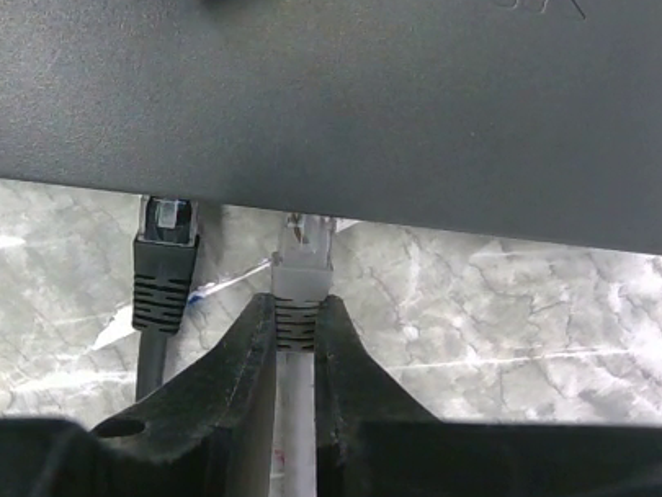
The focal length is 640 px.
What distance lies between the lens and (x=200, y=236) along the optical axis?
0.490 ft

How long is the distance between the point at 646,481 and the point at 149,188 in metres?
0.106

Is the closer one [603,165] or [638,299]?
[603,165]

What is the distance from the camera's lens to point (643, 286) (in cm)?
16.9

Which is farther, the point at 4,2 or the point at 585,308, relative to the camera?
the point at 585,308

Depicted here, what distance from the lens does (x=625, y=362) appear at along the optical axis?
0.573 ft

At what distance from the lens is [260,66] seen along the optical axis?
0.388ft

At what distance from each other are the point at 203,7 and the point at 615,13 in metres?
0.078

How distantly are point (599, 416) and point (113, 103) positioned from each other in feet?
0.486

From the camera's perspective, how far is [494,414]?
0.174 m

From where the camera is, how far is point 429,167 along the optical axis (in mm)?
127

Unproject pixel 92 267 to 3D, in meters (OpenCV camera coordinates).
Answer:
(-0.056, 0.004, 0.149)

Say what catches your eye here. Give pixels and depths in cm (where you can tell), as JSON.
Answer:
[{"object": "black switch", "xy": [340, 54], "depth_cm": 11.9}, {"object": "seated black plug", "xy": [165, 262], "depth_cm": 14.2}, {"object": "clear plug", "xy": [301, 268]}, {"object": "switch port", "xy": [308, 205], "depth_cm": 12.7}]

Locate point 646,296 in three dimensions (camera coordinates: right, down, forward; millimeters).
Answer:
(83, 13, 170)

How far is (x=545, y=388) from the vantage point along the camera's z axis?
0.174 meters

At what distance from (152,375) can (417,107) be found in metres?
0.087

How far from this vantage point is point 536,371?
0.564 ft

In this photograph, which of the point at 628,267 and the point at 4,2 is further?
the point at 628,267
